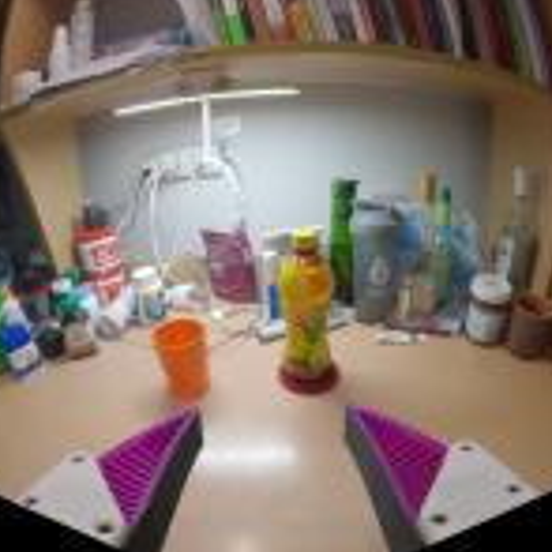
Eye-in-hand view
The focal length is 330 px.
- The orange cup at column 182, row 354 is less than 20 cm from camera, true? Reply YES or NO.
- NO
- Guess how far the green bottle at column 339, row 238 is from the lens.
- In this image, the depth of the green bottle at column 339, row 238 is roughly 62.6 cm.
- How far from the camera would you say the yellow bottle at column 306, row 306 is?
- The yellow bottle at column 306, row 306 lies at roughly 39.7 cm from the camera.
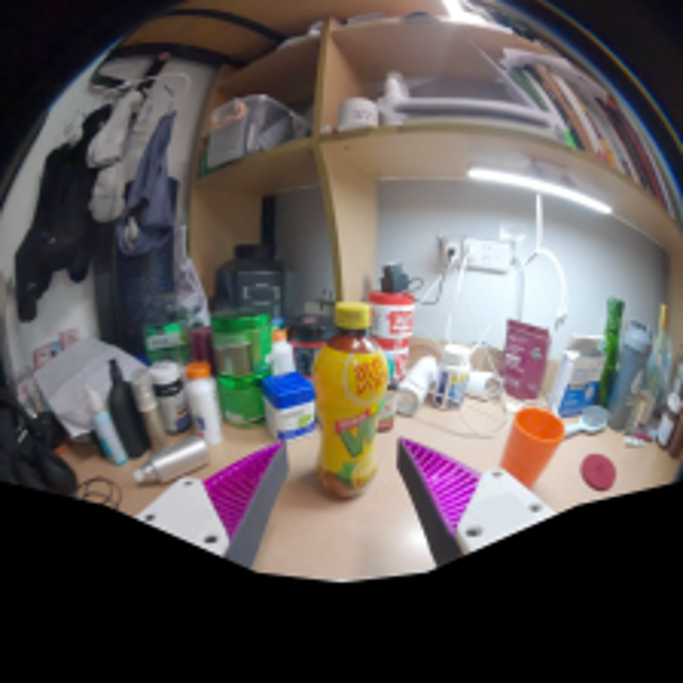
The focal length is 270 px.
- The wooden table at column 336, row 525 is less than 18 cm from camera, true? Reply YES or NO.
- NO
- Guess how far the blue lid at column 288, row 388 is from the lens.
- In this image, the depth of the blue lid at column 288, row 388 is roughly 34.9 cm.
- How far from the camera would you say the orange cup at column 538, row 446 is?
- The orange cup at column 538, row 446 lies at roughly 20.7 cm from the camera.
